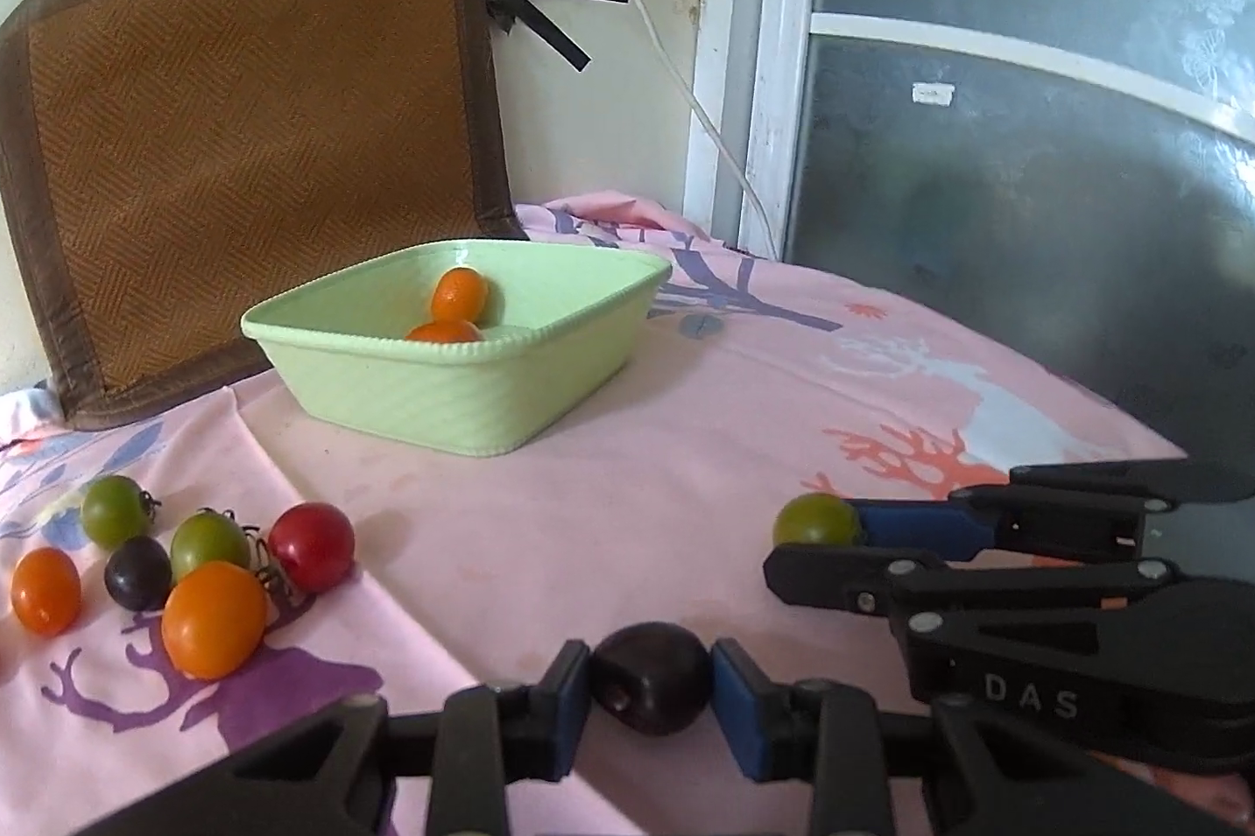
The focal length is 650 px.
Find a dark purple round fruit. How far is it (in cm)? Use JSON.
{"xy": [652, 687], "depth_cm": 13.1}
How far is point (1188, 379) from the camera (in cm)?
40.3
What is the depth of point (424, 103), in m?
0.40
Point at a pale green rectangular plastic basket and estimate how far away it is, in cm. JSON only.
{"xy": [459, 391], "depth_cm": 22.3}
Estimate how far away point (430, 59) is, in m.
0.39
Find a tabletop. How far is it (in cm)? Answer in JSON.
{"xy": [731, 444], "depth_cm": 27.2}
